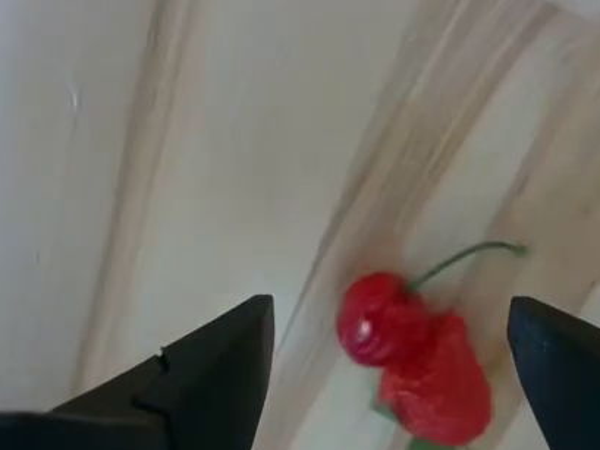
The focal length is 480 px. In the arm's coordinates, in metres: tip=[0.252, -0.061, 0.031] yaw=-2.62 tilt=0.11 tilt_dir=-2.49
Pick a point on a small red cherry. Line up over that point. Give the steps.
Small red cherry: pixel (376, 317)
Going straight down, the gripper lands at: (376, 272)
Gap right in the image ≈ -0.001 m
Gap up in the image ≈ -0.010 m
Image right, in the arm's axes = (cos(yaw), sin(yaw)) = (cos(-2.62), sin(-2.62)) = (-0.867, -0.498)
Image up, in the arm's axes = (-sin(yaw), cos(yaw)) = (0.498, -0.867)
Move = gap right * image right + gap up * image up = -0.001 * (-0.867, -0.498) + (-0.010) * (0.498, -0.867) = (-0.004, 0.009) m
New position = tip + move = (0.252, -0.061) + (-0.004, 0.009) = (0.248, -0.052) m
Length of the move = sqrt((-0.004)^2 + 0.009^2) = 0.010 m
Lined up to begin with (within 0.02 m)? 0.010 < 0.02, so yes
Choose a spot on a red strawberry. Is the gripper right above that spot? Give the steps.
Red strawberry: pixel (442, 383)
Going straight down, the gripper lands at: (376, 272)
Gap right in the image ≈ 0.016 m
Gap up in the image ≈ -0.028 m
Image right, in the arm's axes = (cos(yaw), sin(yaw)) = (cos(-2.62), sin(-2.62)) = (-0.867, -0.498)
Image up, in the arm's axes = (-sin(yaw), cos(yaw)) = (0.498, -0.867)
Move = gap right * image right + gap up * image up = 0.016 * (-0.867, -0.498) + (-0.028) * (0.498, -0.867) = (-0.028, 0.016) m
New position = tip + move = (0.252, -0.061) + (-0.028, 0.016) = (0.224, -0.045) m
Length of the move = sqrt((-0.028)^2 + 0.016^2) = 0.032 m
Lined up (within 0.02 m)? 0.032 >= 0.02, so no
